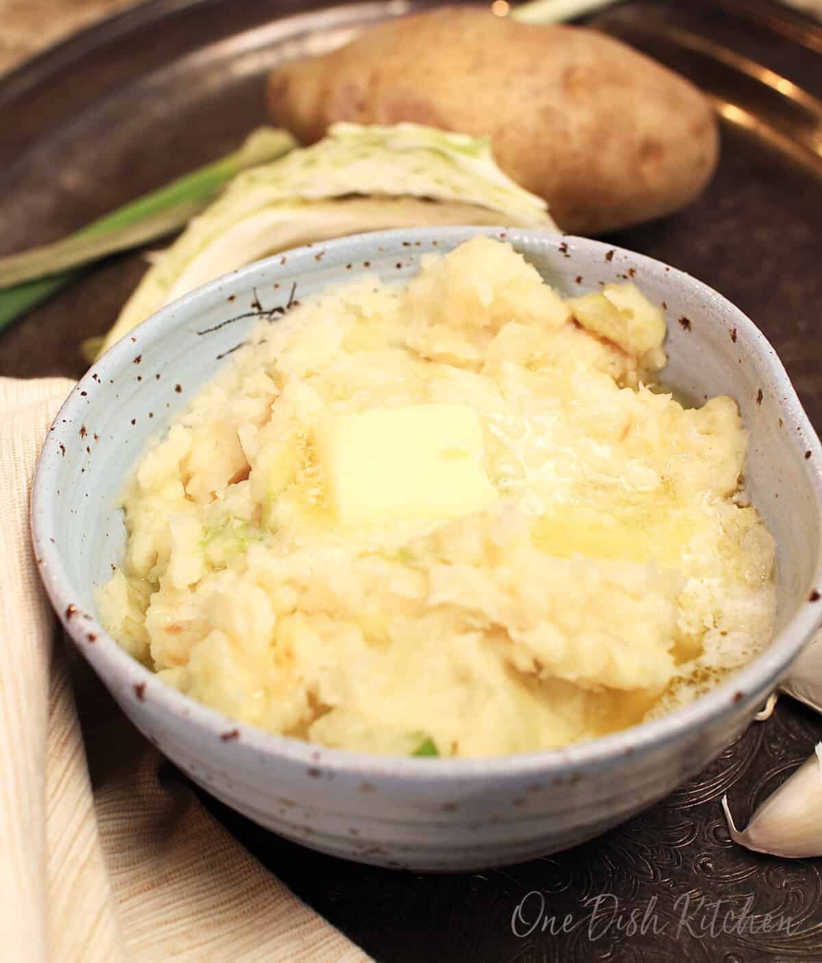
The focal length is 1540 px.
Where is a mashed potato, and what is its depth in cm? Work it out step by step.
Location: (445, 522)
Opposite edges: (127, 546), (749, 507)
Size in pixels = √((749 - 127)² + (546 - 507)²) = 623 px
Actual size ≈ 11.2 cm
Depth = focal length × actual size / size in pixels = 1540 × 11.2 / 623 = 27.7 cm
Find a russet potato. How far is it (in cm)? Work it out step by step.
Location: (526, 107)
Opposite edges: (283, 64), (715, 153)
Size in pixels = √((715 - 283)² + (153 - 64)²) = 441 px
Actual size ≈ 11.9 cm
Depth = focal length × actual size / size in pixels = 1540 × 11.9 / 441 = 41.6 cm
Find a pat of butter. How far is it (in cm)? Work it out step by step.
Location: (404, 462)
Opposite edges: (322, 464), (479, 462)
Size in pixels = √((479 - 322)² + (464 - 462)²) = 157 px
Actual size ≈ 2.8 cm
Depth = focal length × actual size / size in pixels = 1540 × 2.8 / 157 = 27.5 cm
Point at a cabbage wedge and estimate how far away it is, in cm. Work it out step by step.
Location: (338, 204)
Opposite edges: (106, 335), (492, 158)
Size in pixels = √((492 - 106)² + (335 - 158)²) = 425 px
Actual size ≈ 11.0 cm
Depth = focal length × actual size / size in pixels = 1540 × 11.0 / 425 = 39.9 cm
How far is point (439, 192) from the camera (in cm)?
39.4
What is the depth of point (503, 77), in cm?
41.3
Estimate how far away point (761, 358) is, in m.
0.287
